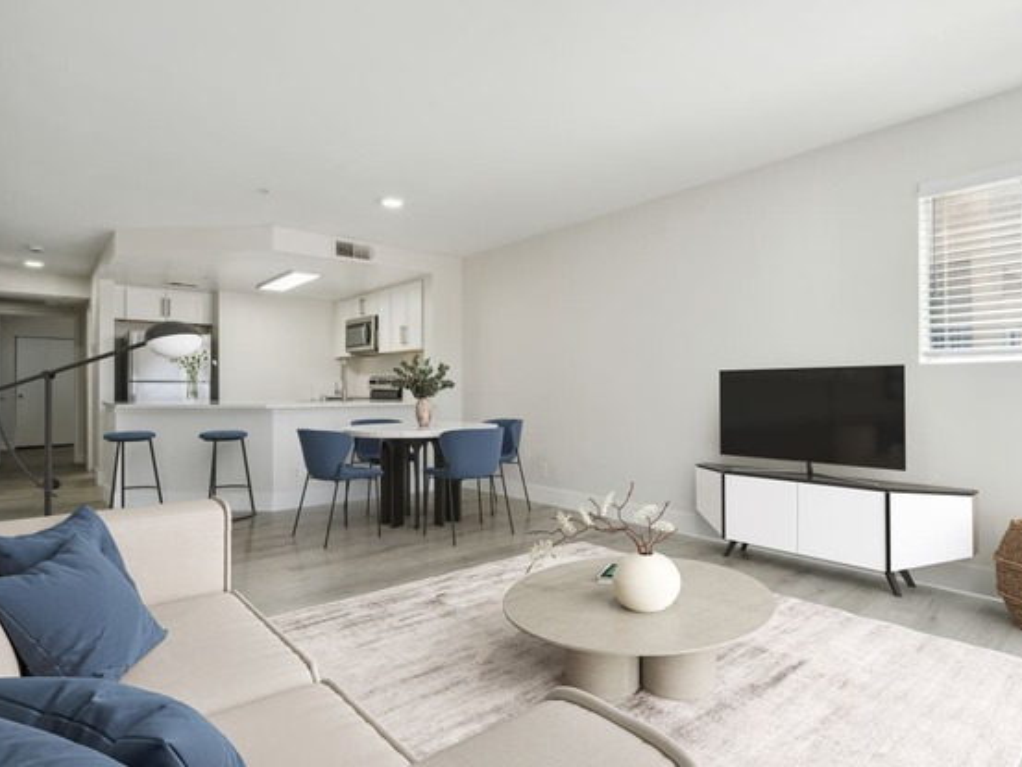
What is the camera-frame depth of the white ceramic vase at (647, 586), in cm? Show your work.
Opposite edges: (612, 583), (682, 583)
Actual span across the view ≈ 26.0 cm
Span in the image = 682 - 612 = 70 px
Focal length ≈ 590 px
Depth = focal length · actual span / span in the image = 590 · 26.0 / 70 = 219.1 cm
